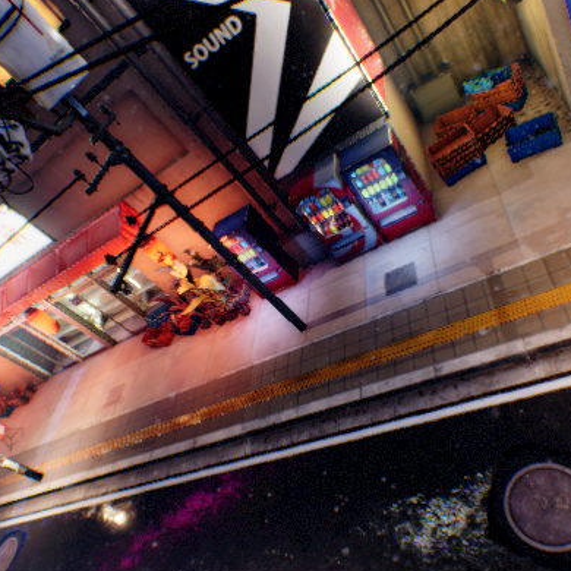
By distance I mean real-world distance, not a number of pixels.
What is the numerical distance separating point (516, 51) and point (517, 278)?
6947 millimetres

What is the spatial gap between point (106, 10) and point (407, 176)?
20.1 ft

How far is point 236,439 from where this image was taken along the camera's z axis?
962 centimetres

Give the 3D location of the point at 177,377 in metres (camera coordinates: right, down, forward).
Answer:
(-2.77, 2.40, 12.20)

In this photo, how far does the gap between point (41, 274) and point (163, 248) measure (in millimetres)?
3777

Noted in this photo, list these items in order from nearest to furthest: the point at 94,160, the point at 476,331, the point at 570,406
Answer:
1. the point at 570,406
2. the point at 94,160
3. the point at 476,331

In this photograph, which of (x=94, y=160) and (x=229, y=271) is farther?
(x=229, y=271)

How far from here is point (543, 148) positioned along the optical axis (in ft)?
29.6

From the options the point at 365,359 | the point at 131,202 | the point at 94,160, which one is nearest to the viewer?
the point at 94,160

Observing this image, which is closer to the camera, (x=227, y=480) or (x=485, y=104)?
(x=227, y=480)

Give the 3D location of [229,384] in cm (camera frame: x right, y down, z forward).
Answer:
(-127, 227, 1066)

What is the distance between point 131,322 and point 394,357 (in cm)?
1082

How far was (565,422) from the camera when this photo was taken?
19.7 feet

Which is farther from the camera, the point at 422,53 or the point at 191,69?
the point at 422,53

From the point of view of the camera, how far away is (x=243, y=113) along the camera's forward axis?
926 cm

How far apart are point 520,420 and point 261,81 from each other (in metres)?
7.18

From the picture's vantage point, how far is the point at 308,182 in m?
9.78

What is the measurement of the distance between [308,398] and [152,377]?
5.83 metres

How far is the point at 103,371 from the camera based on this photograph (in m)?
15.2

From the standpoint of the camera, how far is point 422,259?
367 inches

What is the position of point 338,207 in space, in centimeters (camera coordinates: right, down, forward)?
(117, -167, 1010)

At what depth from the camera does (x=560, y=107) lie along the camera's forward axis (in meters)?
9.64

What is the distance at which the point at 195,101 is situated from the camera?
29.6 ft
